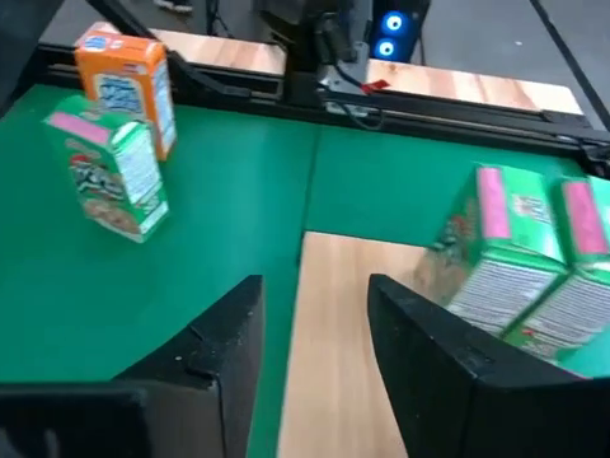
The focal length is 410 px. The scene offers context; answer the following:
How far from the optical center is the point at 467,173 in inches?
19.83

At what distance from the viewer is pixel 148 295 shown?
1.171 feet

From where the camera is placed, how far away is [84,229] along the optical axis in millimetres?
393

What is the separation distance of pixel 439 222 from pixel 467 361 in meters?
0.403

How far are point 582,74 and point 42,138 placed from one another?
8.869ft

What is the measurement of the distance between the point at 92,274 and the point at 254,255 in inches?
5.80

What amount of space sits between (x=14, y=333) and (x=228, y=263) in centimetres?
18.2

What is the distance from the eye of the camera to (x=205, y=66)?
1.830 feet

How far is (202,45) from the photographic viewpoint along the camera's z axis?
24.31 inches

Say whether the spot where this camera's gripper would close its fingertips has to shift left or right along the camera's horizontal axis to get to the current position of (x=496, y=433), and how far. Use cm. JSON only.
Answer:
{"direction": "right", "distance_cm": 2.0}

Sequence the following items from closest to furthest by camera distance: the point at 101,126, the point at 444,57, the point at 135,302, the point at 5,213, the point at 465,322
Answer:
the point at 465,322 < the point at 101,126 < the point at 135,302 < the point at 5,213 < the point at 444,57

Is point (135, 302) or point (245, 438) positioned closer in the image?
point (245, 438)

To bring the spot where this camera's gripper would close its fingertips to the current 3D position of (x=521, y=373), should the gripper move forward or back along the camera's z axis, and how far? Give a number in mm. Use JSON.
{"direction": "back", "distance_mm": 48}

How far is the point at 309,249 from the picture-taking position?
349 millimetres

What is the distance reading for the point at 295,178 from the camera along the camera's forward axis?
0.469 m

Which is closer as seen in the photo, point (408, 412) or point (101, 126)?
point (408, 412)

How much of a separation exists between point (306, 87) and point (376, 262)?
10.22 inches

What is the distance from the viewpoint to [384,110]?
0.536m

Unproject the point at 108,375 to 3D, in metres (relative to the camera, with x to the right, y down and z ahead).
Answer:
(-0.151, 0.112, 0.310)

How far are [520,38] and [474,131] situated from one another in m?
2.498

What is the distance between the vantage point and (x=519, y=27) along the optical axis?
2657mm

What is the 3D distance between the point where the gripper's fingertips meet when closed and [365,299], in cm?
22.2

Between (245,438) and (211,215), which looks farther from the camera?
(211,215)

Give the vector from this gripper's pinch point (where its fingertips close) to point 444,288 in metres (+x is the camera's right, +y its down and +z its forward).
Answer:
(0.081, 0.018, 0.154)

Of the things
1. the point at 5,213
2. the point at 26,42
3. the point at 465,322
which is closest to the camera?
the point at 465,322

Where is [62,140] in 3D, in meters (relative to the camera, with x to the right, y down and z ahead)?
(-0.191, -0.070, 0.317)

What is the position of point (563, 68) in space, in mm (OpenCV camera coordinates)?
(1437, -895, 2365)
